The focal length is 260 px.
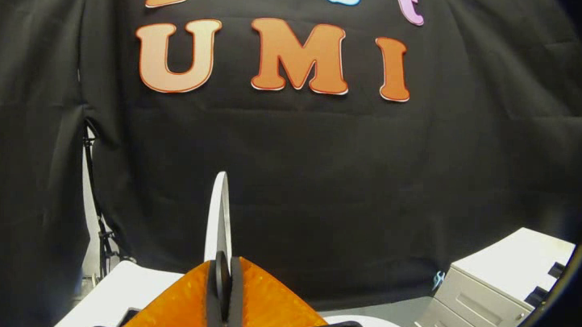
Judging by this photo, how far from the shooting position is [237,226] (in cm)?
111.4

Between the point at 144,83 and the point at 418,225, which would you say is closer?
the point at 144,83

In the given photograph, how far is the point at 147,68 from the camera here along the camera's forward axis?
0.920 meters

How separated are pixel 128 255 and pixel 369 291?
1390mm

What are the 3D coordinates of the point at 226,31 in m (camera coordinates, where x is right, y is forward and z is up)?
(-0.236, 0.941, 0.626)

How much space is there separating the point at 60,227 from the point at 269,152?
0.941 m

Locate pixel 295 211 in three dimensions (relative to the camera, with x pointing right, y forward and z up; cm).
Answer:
(2.5, 112.6, -23.5)

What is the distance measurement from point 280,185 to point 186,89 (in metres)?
0.594

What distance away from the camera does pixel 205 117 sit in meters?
0.997

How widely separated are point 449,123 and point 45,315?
6.910 ft

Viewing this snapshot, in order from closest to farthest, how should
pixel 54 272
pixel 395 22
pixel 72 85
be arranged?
pixel 54 272 → pixel 72 85 → pixel 395 22

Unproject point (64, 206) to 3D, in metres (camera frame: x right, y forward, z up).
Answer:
(-0.885, 0.759, -0.215)

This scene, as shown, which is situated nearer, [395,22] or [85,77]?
[85,77]

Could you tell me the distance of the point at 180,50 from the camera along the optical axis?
926 millimetres

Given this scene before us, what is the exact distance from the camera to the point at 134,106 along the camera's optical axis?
96.7 cm

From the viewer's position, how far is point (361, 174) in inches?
44.79

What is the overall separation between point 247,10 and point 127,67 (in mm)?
602

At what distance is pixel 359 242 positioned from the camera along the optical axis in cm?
121.4

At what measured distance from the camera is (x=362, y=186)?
1149 mm

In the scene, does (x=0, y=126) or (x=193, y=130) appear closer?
(x=0, y=126)

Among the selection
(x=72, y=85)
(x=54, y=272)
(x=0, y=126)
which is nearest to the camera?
(x=0, y=126)

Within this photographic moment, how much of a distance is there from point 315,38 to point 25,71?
3.788 ft

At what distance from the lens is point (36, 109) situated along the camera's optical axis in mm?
586
